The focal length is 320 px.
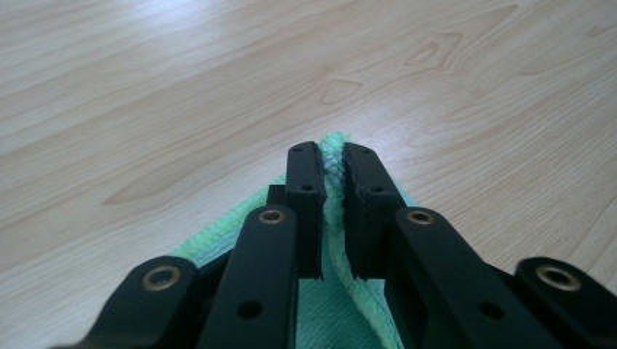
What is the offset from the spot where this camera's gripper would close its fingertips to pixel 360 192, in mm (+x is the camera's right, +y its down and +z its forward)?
(9, 9, -23)

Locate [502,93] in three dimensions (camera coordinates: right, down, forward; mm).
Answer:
(134, -56, 217)

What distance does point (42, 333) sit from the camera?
0.12 meters

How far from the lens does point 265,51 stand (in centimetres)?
19.9

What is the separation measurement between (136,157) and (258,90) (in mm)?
76

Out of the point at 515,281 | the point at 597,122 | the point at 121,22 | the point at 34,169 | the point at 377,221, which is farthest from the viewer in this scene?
the point at 597,122

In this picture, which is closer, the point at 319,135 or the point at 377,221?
the point at 377,221

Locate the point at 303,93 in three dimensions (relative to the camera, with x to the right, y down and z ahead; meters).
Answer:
(-0.003, -0.049, 0.191)

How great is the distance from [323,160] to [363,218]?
0.118 ft

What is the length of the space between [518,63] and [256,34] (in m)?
0.19

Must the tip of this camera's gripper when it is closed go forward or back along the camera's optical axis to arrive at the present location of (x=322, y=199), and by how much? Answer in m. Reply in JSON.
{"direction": "back", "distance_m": 0.025}

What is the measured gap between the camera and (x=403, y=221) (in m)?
0.07

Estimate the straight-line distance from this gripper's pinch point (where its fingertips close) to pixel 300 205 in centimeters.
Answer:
2.9

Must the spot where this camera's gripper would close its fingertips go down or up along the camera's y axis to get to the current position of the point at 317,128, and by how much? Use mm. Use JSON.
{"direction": "up", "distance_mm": 22}

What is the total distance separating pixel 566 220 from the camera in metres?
0.18

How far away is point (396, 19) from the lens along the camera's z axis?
9.05 inches

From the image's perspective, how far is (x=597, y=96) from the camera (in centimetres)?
23.1

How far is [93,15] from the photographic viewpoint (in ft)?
0.62

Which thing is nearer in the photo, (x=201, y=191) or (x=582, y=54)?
(x=201, y=191)

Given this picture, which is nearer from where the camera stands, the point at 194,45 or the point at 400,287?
the point at 400,287

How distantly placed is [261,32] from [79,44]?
10.5 cm

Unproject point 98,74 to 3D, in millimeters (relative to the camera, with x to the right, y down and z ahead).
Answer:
(-117, -56, 174)

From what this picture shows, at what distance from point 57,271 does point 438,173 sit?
194 millimetres

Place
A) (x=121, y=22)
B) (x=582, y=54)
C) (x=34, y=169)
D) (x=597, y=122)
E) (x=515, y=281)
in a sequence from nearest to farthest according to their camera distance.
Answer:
(x=515, y=281)
(x=34, y=169)
(x=121, y=22)
(x=597, y=122)
(x=582, y=54)

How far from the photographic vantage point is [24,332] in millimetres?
125

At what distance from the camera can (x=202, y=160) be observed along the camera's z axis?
164 mm

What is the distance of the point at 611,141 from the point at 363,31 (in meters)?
0.19
